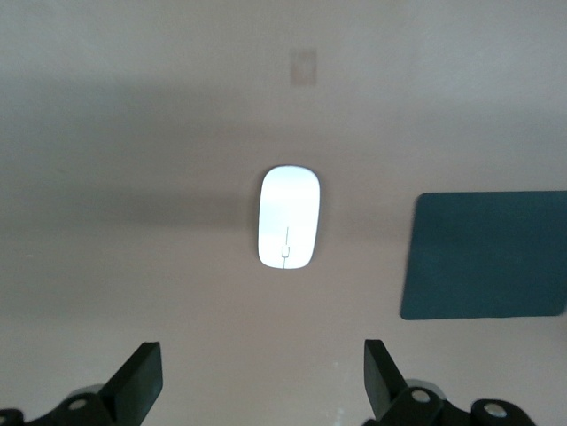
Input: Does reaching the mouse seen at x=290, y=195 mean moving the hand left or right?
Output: Should be right.
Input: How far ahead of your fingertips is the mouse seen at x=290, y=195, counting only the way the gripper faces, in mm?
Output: 180 mm more.
